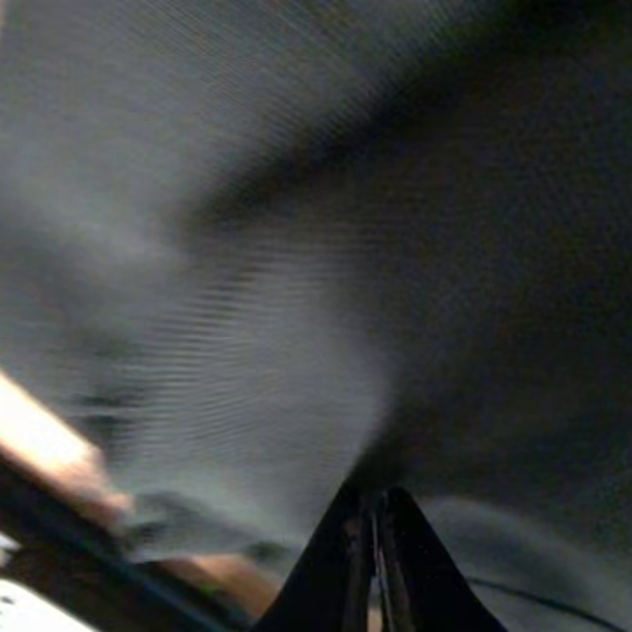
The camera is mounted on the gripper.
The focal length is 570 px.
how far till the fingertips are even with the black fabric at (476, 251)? about 1.9 centimetres
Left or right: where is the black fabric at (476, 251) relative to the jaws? right
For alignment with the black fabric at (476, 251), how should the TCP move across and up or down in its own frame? right by 1.8 centimetres, then up by 4.0 centimetres
